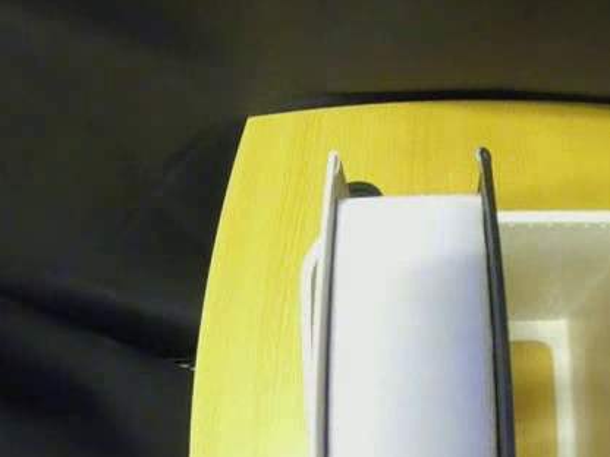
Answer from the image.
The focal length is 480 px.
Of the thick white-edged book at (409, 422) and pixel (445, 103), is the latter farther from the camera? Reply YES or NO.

YES

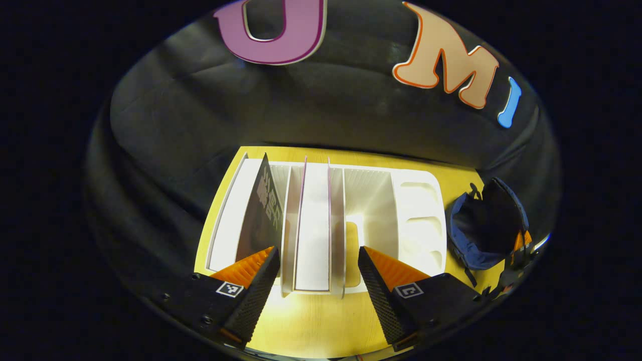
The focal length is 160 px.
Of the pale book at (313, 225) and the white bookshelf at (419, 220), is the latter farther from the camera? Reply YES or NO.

YES

